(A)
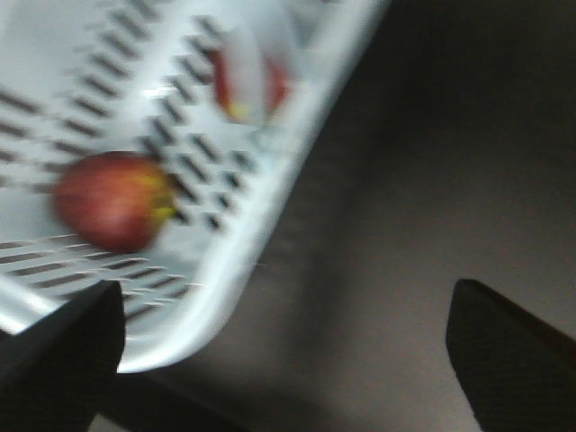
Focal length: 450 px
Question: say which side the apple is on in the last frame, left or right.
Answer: left

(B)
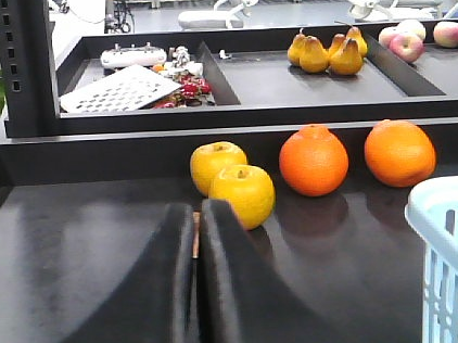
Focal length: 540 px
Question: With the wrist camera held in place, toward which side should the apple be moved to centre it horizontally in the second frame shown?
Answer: left

